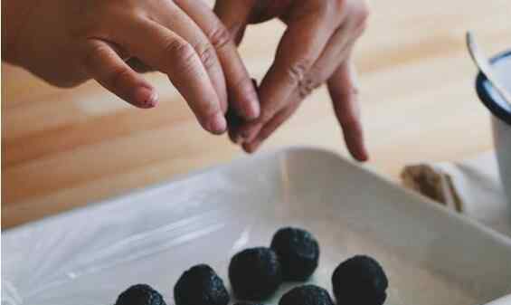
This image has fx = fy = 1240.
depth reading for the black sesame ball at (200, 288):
60.8 centimetres
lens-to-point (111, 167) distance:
79.6 centimetres
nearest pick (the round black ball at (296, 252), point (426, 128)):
the round black ball at (296, 252)
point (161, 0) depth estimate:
60.5 centimetres
